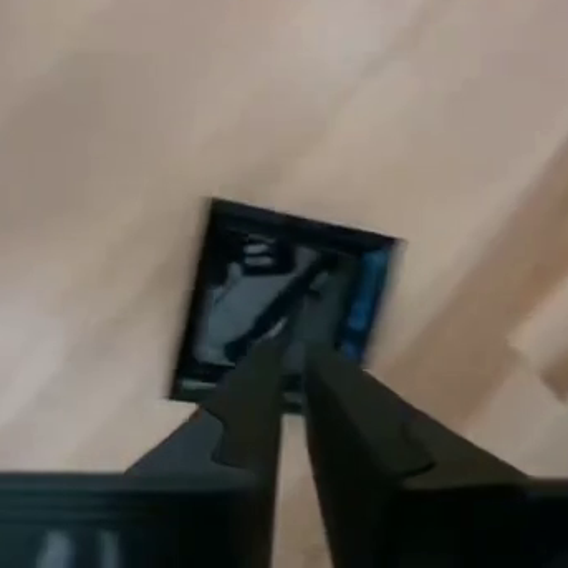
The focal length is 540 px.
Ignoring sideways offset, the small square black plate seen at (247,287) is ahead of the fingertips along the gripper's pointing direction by 0.07 m.
